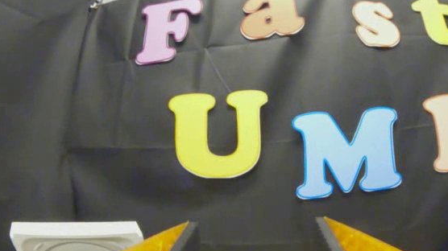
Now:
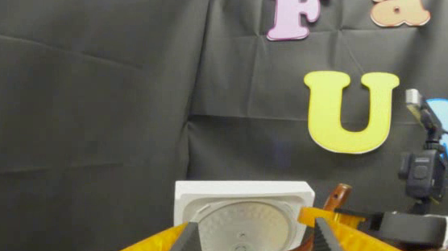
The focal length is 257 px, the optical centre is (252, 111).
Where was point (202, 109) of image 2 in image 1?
[78, 142]
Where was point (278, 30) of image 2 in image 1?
[146, 53]
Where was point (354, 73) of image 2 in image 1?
[220, 93]
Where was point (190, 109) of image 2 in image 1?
[67, 142]
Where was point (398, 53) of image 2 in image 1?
[268, 67]
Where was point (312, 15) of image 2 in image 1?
[179, 34]
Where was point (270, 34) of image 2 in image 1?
[138, 59]
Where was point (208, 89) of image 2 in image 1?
[82, 120]
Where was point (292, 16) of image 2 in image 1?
[161, 37]
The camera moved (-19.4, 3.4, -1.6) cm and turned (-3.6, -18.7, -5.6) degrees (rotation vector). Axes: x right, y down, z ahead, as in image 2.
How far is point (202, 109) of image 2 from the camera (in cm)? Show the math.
Same point in image 1: (78, 142)
Lens distortion: too large to triangulate
Depth ≈ 112.2 cm
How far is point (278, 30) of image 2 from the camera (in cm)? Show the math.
Same point in image 1: (146, 53)
Lens distortion: too large to triangulate
Depth ≈ 108.6 cm
